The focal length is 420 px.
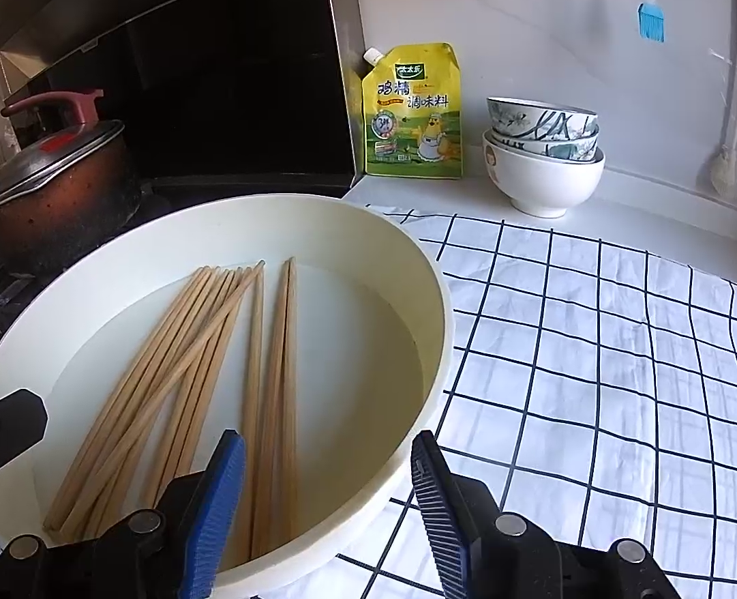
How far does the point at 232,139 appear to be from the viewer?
54.1 cm

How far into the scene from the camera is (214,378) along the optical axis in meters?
0.238

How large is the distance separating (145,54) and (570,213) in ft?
2.024

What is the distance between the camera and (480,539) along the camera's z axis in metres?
0.068

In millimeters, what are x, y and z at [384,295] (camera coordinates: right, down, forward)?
(11, -3, 285)

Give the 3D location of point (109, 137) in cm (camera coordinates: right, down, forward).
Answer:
(-23.9, -16.2, 32.2)

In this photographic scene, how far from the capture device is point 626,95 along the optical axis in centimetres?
38.6

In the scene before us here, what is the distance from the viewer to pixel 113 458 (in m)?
0.191

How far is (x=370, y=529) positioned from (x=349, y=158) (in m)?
0.430

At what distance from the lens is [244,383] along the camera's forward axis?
0.774 ft

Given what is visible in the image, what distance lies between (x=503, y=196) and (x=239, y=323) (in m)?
0.344

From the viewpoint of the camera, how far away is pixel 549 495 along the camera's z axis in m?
0.189

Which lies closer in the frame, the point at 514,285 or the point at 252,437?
the point at 252,437

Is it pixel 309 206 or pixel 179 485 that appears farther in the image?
pixel 309 206

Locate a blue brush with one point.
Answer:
(651, 22)

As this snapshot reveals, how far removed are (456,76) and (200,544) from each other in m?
0.525

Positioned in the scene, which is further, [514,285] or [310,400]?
[514,285]

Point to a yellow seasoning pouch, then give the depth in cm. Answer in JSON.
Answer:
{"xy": [414, 114], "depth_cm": 49.2}

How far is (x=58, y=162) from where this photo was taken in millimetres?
275
